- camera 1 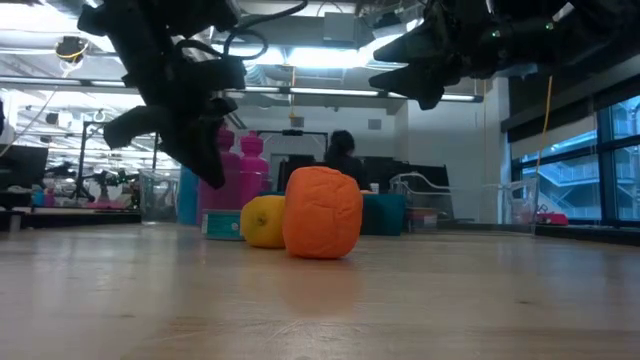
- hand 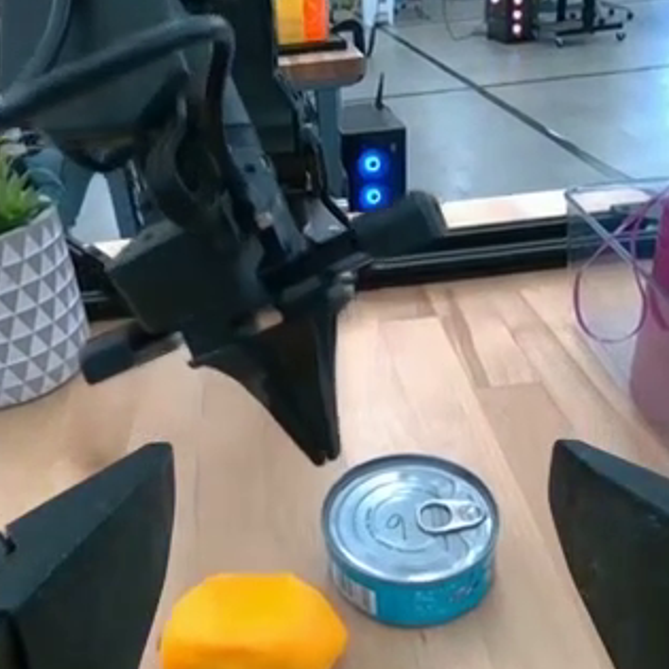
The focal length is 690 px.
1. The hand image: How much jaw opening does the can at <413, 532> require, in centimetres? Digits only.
8.1
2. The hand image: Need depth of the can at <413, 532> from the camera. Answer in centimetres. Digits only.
33.0
